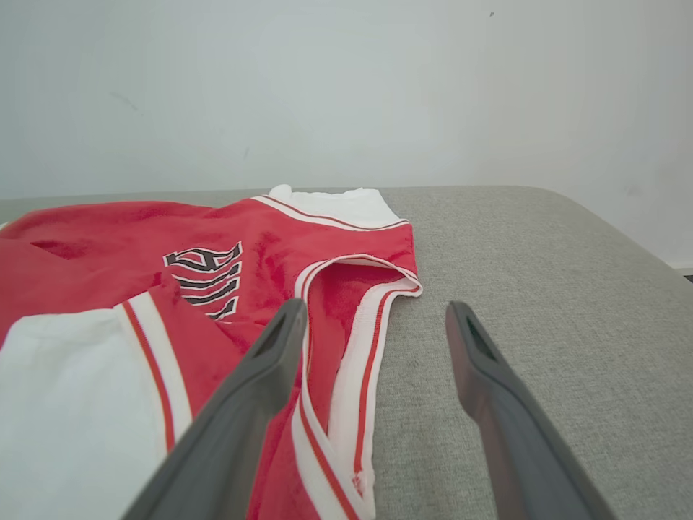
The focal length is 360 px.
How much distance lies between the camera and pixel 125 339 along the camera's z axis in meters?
0.181

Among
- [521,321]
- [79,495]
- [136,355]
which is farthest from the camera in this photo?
[521,321]

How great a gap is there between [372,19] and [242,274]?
45.6 cm

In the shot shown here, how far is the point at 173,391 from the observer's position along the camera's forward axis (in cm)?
16.5

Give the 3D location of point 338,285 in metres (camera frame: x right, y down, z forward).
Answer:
(-0.005, 0.016, 0.225)

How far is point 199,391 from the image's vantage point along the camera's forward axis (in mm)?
164

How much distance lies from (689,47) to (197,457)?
814 millimetres

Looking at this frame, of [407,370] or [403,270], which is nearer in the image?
[407,370]

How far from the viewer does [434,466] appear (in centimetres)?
14.6

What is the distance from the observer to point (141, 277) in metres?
0.218

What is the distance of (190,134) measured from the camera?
584 millimetres

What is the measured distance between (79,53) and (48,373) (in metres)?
0.544

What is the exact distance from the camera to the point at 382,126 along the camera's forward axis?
578 mm

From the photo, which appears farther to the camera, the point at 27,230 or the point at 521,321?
the point at 27,230

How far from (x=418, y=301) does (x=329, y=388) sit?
9.4 cm

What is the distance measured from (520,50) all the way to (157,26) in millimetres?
513

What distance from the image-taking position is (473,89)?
55.0 centimetres

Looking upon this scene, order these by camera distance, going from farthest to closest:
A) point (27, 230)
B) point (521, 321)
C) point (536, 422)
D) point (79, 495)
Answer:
point (27, 230) → point (521, 321) → point (79, 495) → point (536, 422)

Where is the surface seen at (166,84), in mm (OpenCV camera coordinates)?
(-259, -252, 550)

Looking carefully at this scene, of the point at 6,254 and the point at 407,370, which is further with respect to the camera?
the point at 6,254

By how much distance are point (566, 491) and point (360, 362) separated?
137mm

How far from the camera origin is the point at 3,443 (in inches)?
6.16

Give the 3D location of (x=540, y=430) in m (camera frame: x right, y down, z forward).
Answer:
(0.036, 0.032, 0.060)
